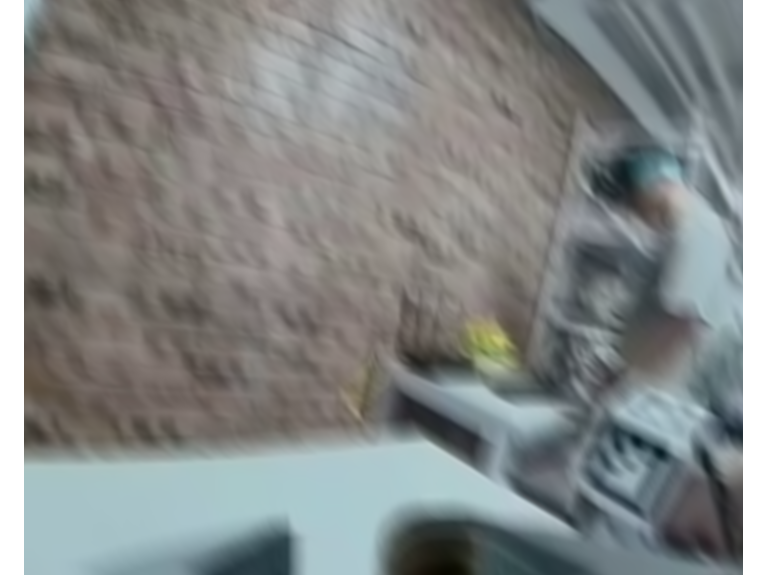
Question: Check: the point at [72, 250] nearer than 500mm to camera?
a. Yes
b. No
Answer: b

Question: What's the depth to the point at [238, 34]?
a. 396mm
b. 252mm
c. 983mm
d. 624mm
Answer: c

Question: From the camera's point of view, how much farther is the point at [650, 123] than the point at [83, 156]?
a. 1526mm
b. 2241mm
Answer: a

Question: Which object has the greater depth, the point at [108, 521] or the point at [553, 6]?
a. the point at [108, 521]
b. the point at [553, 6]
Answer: b

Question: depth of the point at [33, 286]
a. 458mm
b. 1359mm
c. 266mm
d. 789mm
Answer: d

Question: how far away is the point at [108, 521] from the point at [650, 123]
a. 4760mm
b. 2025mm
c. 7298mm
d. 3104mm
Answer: d

